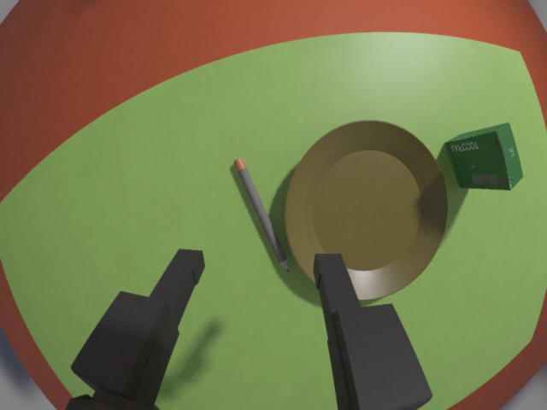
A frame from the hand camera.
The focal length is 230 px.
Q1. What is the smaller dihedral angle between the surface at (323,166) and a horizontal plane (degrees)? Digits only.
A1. 31

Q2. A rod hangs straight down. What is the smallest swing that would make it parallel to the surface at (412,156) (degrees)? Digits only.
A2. 59

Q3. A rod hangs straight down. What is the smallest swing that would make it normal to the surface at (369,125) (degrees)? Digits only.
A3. 30

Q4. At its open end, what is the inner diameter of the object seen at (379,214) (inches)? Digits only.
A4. 8

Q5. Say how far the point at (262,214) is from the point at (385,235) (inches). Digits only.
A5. 6

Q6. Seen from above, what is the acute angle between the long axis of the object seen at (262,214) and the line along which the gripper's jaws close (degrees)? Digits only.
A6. 65

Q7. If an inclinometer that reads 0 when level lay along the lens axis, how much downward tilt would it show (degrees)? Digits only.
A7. 85

